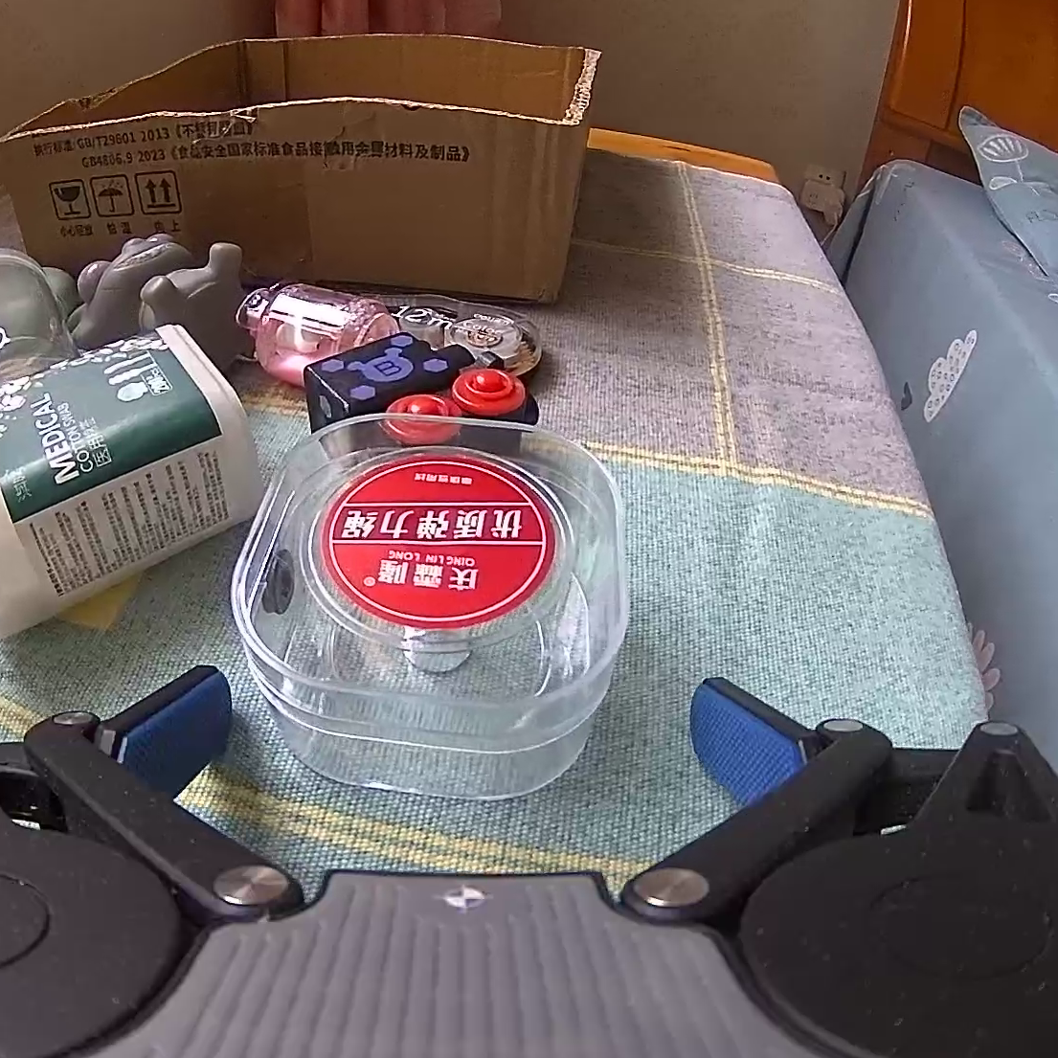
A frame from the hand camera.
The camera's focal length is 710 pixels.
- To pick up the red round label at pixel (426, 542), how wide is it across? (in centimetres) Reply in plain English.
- The width of the red round label at pixel (426, 542) is 4.4 centimeters.
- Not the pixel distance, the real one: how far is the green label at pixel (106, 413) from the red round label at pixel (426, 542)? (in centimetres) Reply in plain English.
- distance from the green label at pixel (106, 413) to the red round label at pixel (426, 542) is roughly 8.8 centimeters
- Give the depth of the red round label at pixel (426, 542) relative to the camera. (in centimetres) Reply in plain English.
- The camera is separated from the red round label at pixel (426, 542) by 13.4 centimeters.
